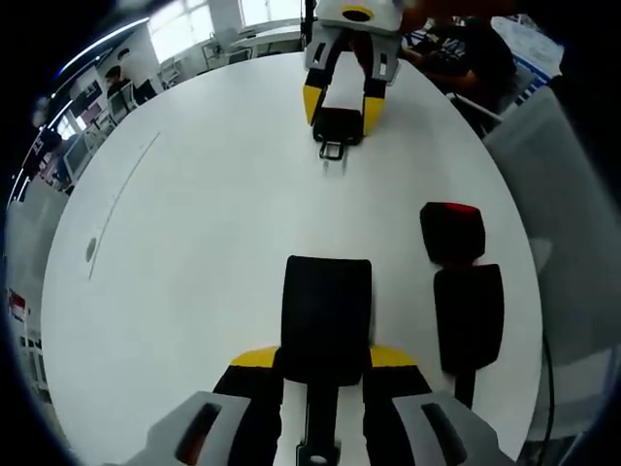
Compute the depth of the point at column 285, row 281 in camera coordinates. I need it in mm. Roughly 110 mm.
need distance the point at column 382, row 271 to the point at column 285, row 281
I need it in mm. Approximately 75 mm.
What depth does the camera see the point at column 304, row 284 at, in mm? The camera is 108 mm from the point at column 304, row 284.
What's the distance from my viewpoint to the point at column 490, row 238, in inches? I'd say 6 in.
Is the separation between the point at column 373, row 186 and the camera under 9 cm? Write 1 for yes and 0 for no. 0
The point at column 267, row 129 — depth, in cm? About 22 cm from the camera.
